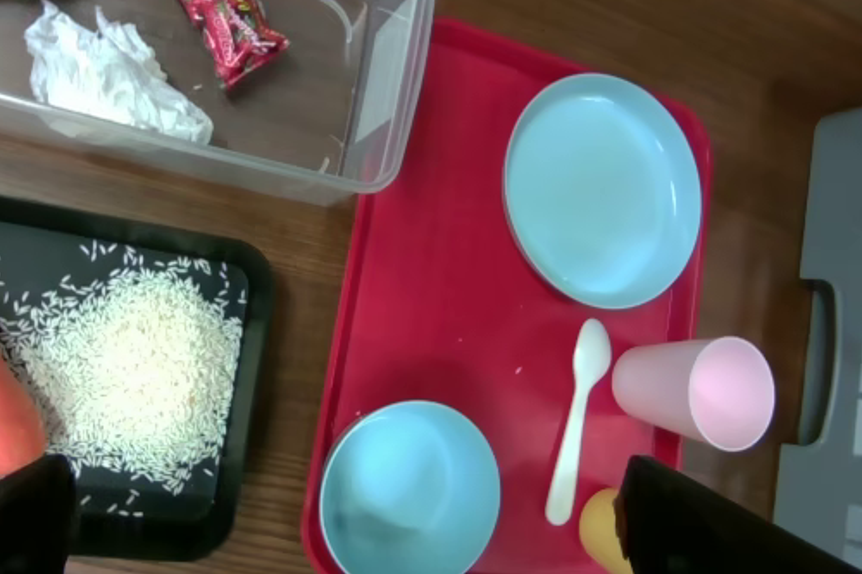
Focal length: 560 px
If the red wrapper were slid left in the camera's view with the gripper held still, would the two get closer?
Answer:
No
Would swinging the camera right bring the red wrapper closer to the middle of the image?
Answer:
No
